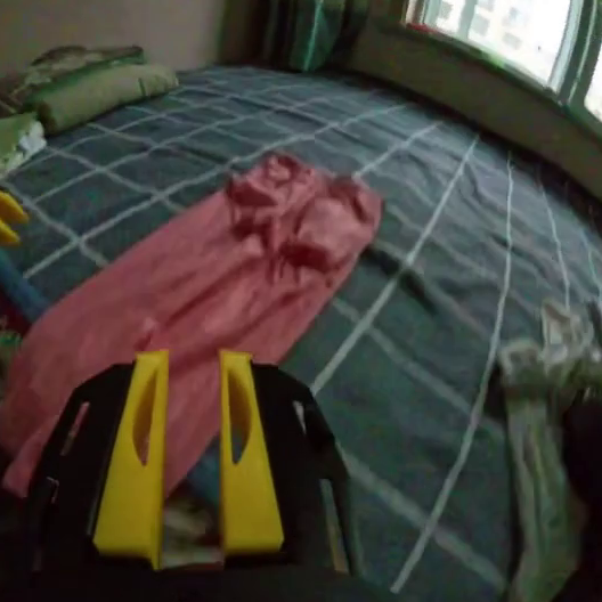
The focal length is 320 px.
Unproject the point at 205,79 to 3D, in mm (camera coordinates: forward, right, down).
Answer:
(1231, -345, -1007)

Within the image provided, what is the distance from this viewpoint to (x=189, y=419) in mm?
276

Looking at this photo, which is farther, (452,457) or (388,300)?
(388,300)

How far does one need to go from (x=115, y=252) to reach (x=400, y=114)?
1.403 metres

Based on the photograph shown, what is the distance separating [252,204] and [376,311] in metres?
0.260

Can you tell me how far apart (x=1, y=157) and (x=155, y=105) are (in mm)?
553

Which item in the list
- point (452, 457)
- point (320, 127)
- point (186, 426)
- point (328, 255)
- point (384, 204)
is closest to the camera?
point (186, 426)

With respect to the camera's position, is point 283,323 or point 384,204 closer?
point 283,323

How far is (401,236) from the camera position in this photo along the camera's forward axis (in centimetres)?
60.0

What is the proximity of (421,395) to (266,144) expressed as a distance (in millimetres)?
640

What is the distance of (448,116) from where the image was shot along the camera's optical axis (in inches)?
63.96

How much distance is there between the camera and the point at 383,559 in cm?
25.1

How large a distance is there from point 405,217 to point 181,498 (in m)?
0.634

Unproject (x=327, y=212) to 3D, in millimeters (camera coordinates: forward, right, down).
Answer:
(536, 48, -146)

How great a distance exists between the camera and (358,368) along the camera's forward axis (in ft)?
1.245

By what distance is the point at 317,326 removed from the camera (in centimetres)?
40.2

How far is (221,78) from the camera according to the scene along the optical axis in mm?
1276

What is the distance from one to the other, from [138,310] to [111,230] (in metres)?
0.174

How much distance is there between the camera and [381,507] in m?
0.285

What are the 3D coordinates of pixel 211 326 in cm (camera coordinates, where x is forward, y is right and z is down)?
(35.4, -10.1, 2.8)

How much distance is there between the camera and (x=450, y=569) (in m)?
0.258

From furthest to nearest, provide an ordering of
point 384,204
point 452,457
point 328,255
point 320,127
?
point 320,127 > point 384,204 > point 328,255 > point 452,457

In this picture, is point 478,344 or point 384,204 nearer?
point 478,344
